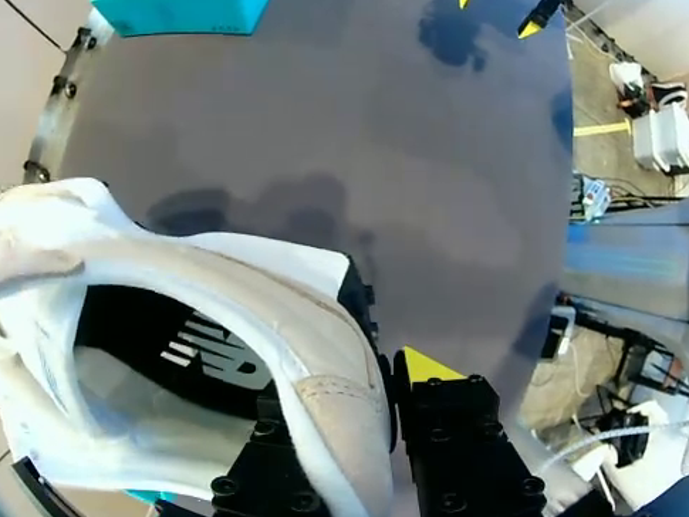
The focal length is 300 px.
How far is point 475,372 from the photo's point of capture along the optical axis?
467 millimetres

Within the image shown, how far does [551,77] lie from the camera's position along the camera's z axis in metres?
0.430

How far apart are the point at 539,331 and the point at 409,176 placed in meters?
0.385

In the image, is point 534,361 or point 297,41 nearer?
point 297,41

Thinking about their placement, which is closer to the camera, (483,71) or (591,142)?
(483,71)

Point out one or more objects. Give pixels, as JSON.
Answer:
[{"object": "white shoe", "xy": [142, 314]}]

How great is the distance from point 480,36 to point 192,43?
526 mm

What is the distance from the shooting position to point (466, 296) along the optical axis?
0.451 metres

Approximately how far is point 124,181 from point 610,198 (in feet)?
5.111

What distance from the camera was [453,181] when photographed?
1.410 ft

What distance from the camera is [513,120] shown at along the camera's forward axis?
0.430 m

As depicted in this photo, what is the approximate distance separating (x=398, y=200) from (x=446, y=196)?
78 millimetres

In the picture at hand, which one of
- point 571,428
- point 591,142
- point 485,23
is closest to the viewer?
point 485,23

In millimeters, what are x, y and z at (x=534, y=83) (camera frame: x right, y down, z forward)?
(367, -343, 427)

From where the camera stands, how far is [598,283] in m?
0.607

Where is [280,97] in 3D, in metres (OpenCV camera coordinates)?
(-0.100, -0.234, 0.391)

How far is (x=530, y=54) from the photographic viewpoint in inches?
16.55

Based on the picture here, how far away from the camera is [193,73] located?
1.216ft
